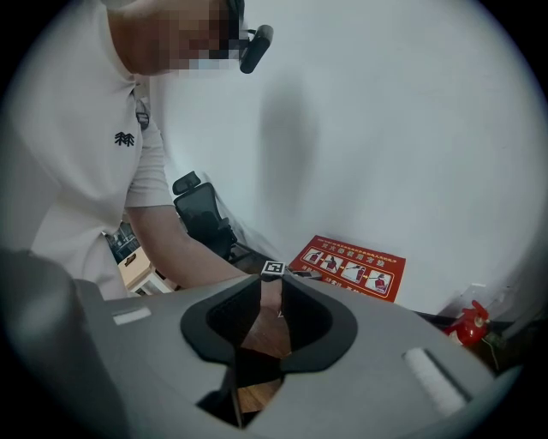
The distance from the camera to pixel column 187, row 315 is 0.047 m.
